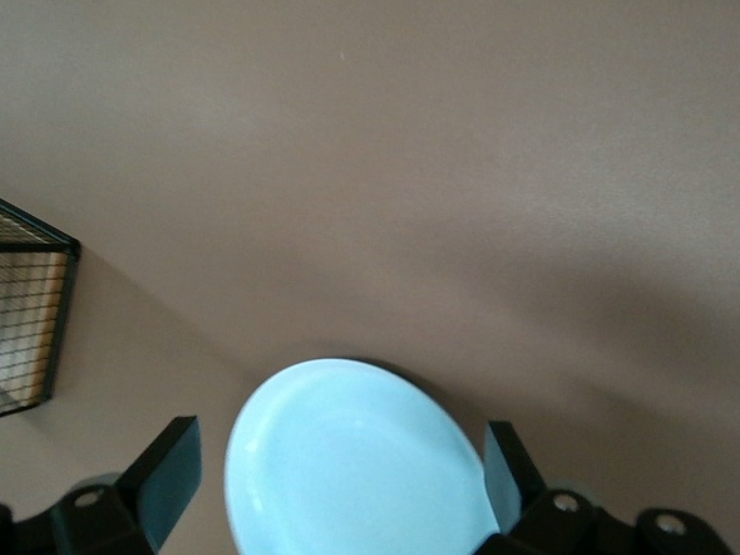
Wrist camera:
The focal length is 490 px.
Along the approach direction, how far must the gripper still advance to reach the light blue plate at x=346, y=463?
~5.0 inches
